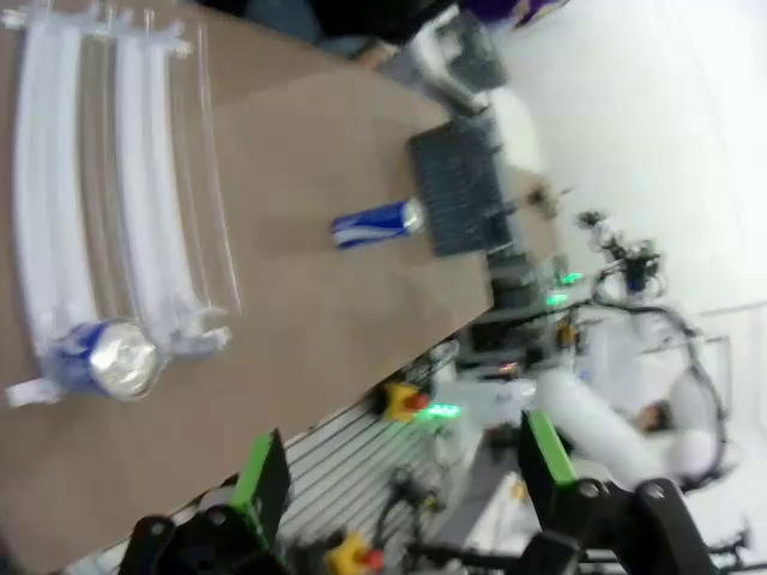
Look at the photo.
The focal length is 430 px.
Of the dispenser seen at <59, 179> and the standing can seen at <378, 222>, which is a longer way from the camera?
It's the standing can.
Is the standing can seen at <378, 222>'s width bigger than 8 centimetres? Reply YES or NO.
NO.
